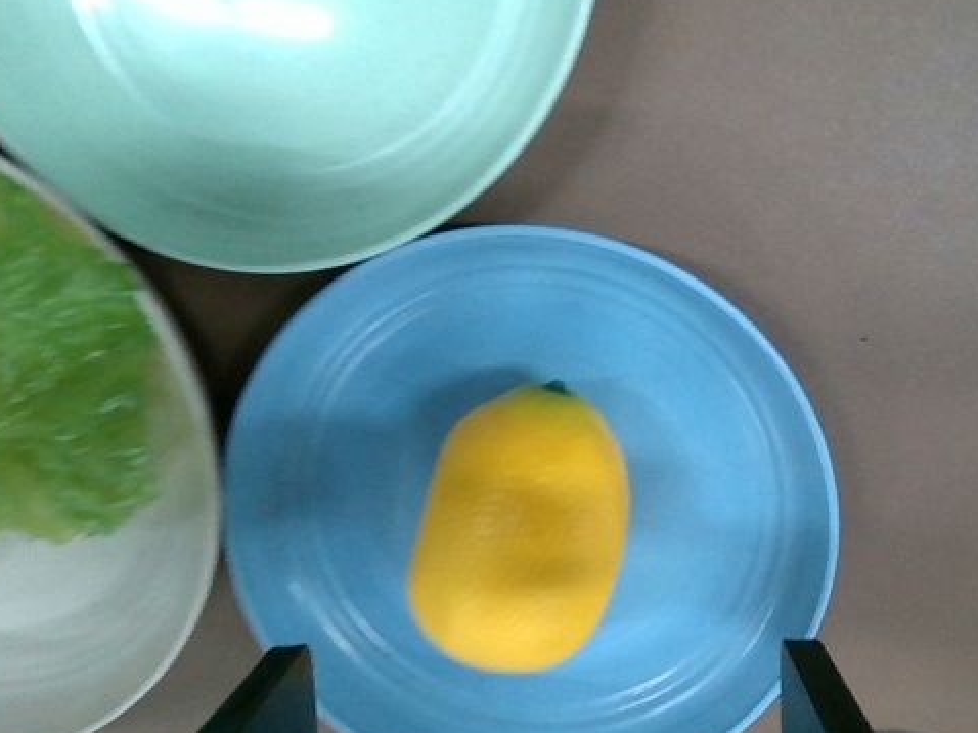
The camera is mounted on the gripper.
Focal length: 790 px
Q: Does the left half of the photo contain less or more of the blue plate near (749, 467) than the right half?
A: less
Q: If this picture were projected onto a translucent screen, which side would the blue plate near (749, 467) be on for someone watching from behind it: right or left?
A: left
